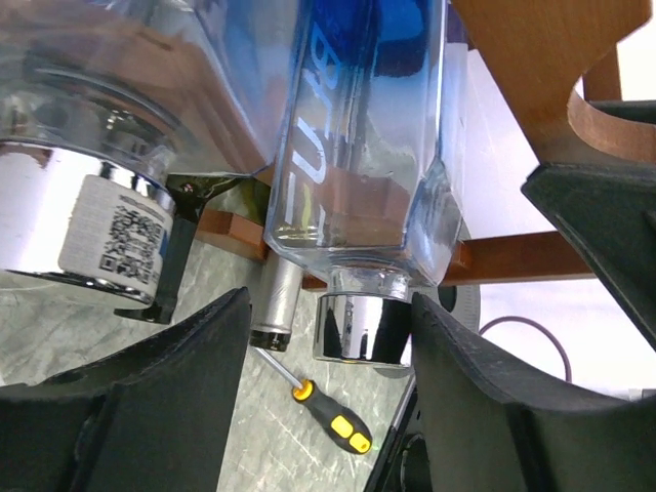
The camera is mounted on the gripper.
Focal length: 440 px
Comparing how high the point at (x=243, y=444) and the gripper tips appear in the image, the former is lower.
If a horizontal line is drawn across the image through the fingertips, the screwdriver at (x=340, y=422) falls below it.
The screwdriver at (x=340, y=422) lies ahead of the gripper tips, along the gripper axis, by 4.1 centimeters.
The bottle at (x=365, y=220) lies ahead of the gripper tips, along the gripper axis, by 1.2 centimeters.
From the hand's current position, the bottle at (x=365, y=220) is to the right.
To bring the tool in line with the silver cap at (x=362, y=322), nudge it right.
